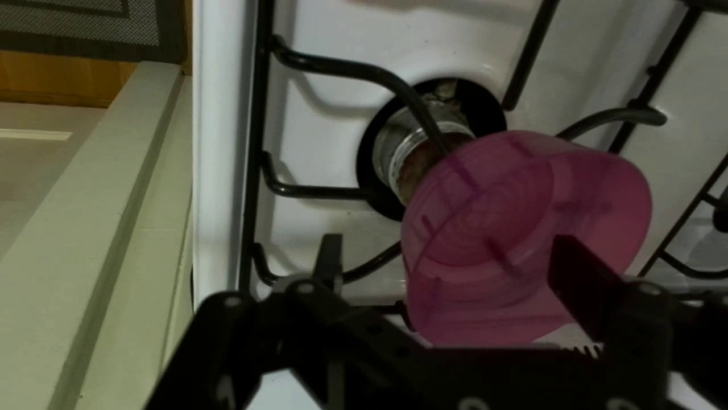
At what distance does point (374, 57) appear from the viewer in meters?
0.219

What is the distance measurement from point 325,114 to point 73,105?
41.89 inches

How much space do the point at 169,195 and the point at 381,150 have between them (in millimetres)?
420

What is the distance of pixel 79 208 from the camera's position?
48.3 cm

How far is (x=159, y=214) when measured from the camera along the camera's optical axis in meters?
0.532

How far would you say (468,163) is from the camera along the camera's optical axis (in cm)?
17.6

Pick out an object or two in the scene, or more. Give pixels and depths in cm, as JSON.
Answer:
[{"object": "burner", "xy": [398, 136], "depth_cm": 24.9}]

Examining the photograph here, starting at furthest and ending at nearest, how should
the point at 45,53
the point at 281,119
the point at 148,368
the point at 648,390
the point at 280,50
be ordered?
the point at 45,53 → the point at 148,368 → the point at 281,119 → the point at 280,50 → the point at 648,390

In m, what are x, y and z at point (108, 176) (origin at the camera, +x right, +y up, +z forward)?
(-0.341, 0.040, 0.551)

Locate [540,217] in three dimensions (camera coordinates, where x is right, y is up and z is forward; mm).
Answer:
(89, -5, 215)

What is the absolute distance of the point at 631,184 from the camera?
0.183 metres

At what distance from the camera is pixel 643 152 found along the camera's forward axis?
0.285 m

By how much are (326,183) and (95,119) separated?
96.2 cm

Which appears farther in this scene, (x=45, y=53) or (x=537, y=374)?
(x=45, y=53)

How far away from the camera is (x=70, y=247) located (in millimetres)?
427

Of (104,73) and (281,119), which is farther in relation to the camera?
(104,73)

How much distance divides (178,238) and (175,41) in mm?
687

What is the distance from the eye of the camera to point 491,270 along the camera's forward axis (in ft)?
0.721
